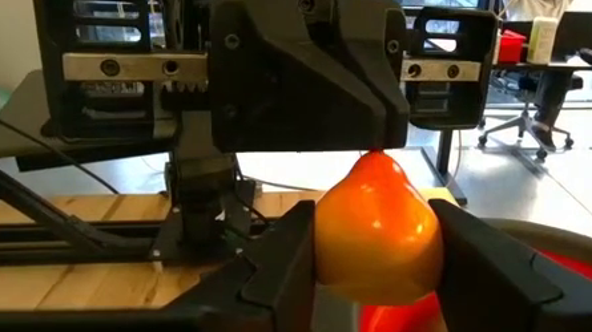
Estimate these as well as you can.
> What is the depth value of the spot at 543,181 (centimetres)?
260.6 cm.
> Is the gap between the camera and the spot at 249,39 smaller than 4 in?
No.
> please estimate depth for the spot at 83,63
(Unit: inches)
6.0 in.
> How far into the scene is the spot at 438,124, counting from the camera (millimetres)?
205 mm.
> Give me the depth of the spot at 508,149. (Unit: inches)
120.4 in.
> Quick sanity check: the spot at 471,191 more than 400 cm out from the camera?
No.
